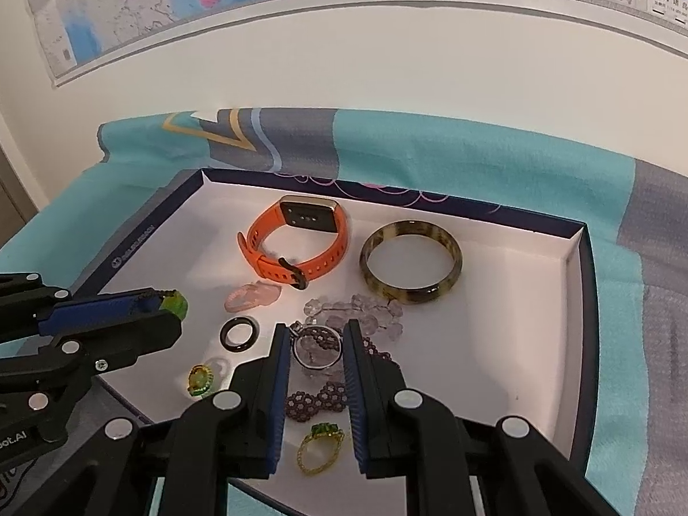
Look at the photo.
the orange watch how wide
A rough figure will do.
0.07 m
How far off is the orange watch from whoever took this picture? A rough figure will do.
0.24 m
